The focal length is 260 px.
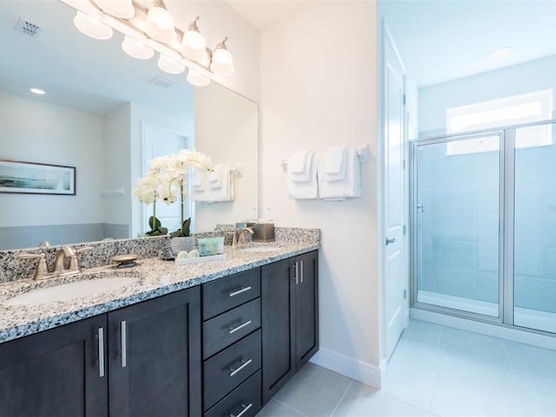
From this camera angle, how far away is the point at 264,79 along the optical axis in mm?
2196

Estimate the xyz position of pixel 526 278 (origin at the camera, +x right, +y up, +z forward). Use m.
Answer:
(2.42, -0.68, 2.64)

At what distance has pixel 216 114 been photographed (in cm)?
188

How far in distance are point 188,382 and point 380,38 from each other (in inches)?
85.4

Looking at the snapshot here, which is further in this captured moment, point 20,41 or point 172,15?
point 172,15

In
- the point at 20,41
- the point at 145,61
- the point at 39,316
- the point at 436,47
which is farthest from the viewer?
the point at 436,47

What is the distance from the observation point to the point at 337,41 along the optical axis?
1841 mm

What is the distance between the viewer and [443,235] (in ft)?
10.0

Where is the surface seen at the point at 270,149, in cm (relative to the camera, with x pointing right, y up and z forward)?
(-6, 48, 213)

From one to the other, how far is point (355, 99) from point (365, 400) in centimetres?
187

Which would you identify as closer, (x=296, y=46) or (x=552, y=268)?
(x=296, y=46)

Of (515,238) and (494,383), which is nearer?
(494,383)

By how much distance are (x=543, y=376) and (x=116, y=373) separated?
2542mm

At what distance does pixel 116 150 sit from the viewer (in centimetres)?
127

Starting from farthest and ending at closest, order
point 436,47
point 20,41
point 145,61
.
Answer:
point 436,47, point 145,61, point 20,41

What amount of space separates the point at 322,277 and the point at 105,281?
135cm

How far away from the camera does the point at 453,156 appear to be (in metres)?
2.95

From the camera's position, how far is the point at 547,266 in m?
2.57

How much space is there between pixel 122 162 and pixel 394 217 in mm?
1913

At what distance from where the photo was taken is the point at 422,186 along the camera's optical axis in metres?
3.01

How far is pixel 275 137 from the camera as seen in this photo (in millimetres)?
2111

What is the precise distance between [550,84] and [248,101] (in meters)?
2.88

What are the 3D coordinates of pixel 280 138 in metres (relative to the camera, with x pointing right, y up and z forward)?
(0.02, 0.56, 2.09)
